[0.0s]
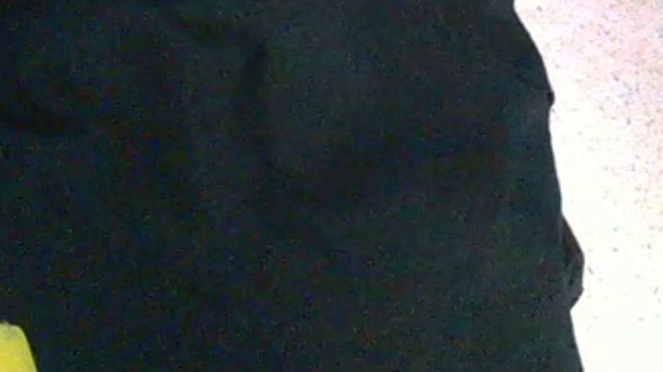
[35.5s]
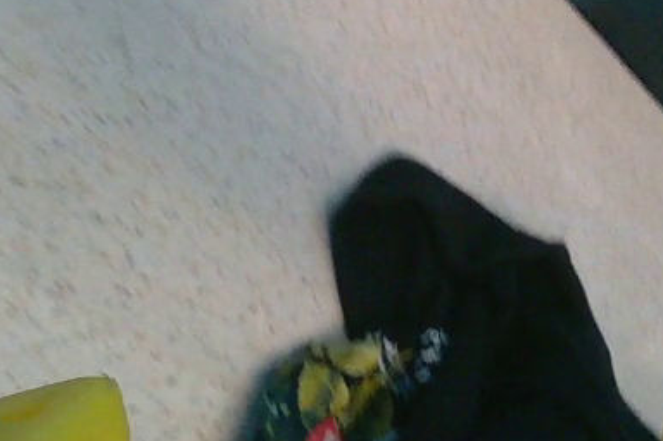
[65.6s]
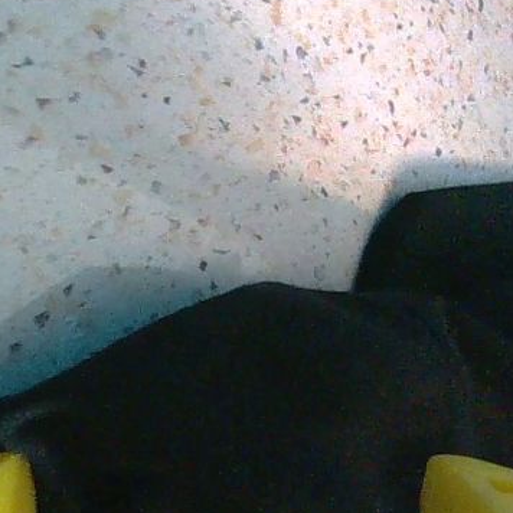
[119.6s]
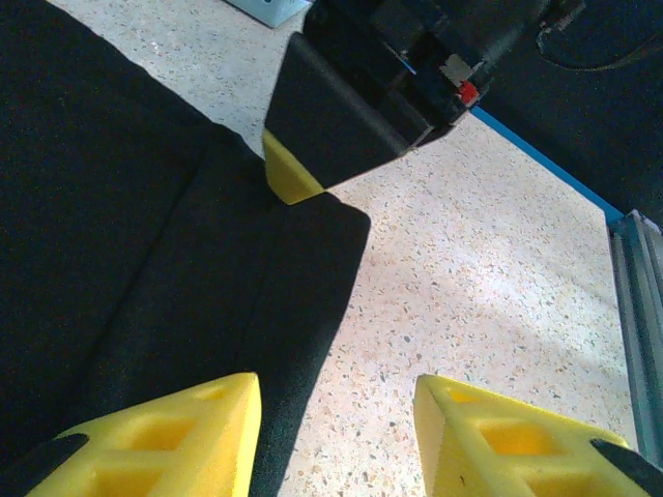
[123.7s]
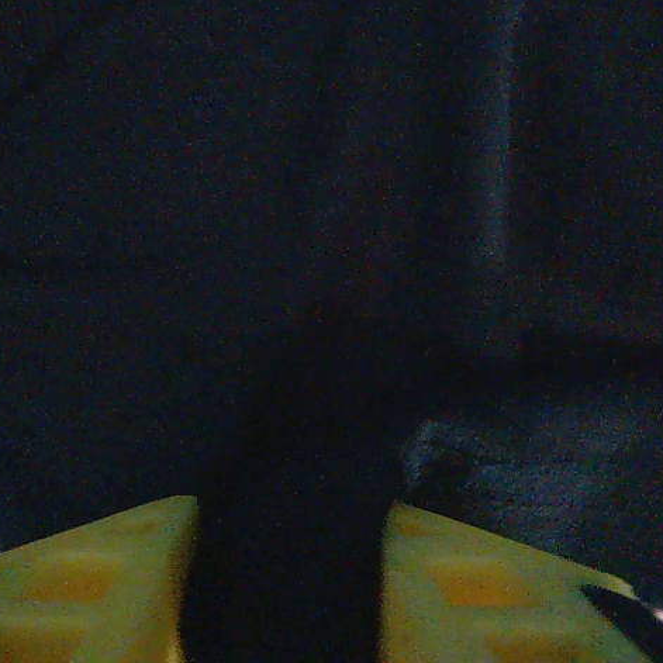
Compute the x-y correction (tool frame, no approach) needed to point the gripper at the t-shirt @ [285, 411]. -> I'd say 1 mm to the right and 10 mm up.
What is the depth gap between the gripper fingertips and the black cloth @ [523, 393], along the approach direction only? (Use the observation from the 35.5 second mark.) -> 195 mm in the pointing direction.
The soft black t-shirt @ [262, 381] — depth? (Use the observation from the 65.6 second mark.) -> It's about 94 mm away.
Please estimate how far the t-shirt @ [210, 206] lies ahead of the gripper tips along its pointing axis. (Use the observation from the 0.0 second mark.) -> It's 114 mm.
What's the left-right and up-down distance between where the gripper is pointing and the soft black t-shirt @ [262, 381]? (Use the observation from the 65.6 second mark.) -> Go 6 mm to the right and 14 mm up.
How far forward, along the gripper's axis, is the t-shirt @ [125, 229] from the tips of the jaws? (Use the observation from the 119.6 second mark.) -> Around 90 mm forward.
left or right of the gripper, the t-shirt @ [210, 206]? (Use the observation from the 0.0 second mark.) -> Should be left.
